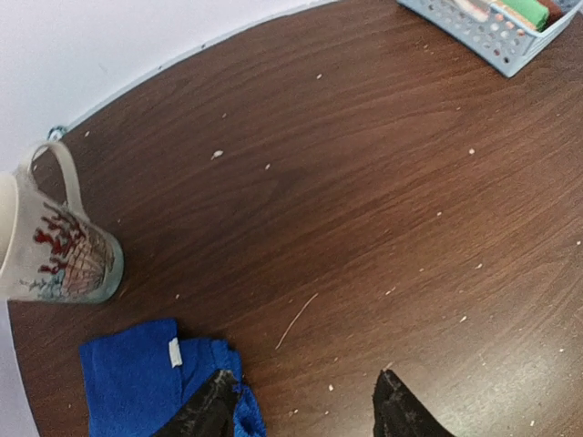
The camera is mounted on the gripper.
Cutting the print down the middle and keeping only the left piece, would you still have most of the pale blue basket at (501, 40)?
no
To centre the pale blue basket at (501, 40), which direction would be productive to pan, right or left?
right
